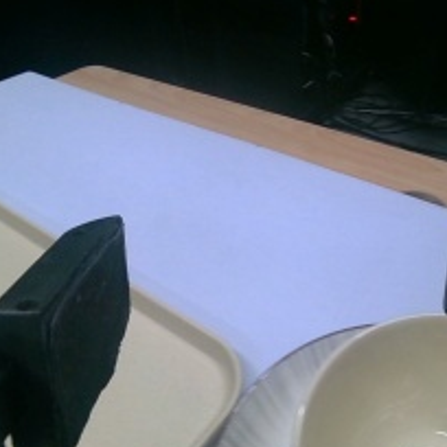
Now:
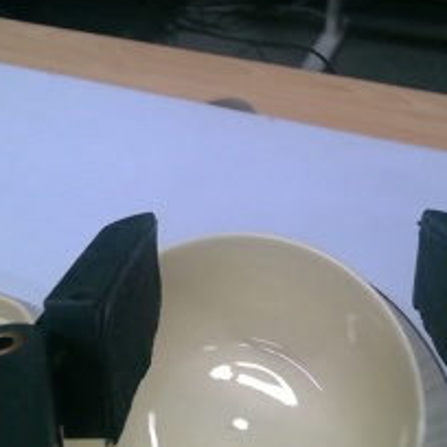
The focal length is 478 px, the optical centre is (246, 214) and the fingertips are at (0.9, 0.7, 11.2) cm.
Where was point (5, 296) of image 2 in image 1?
[214, 334]
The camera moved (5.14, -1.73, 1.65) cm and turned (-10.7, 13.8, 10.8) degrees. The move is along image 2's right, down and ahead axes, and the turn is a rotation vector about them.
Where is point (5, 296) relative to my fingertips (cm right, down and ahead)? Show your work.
Match in image 1: (214, 334)
Lens distortion: small
Without the rotation = (214, 334) rotated by (10.7, -13.8, -10.8) degrees = (113, 260)
Disparity in x = 113 - 5 = 108 px
Pixels from centre = 113 - 246 = -133 px
Depth = (focal length * move right - pixels from centre * move ahead) / disparity = (478 * 5.14 - (-133) * 1.65) / 108 = (2456.92 - (-219.45)) / 108 = 2676.37 / 108 = 24.8 cm
Right of the camera = (x - centre x) * depth / focal length = (5 - 246) * 24.8 / 478 = -12.5 cm
Down from the camera = (y - centre y) * depth / focal length = (296 - 214) * 24.8 / 478 = 4.3 cm
Offset = (right, down, depth) - fingertips = (-12.5, 4.3, 24.8) - (0.9, 0.7, 11.2) = (-13.4, 3.6, 13.6) cm
Between the fingers? no
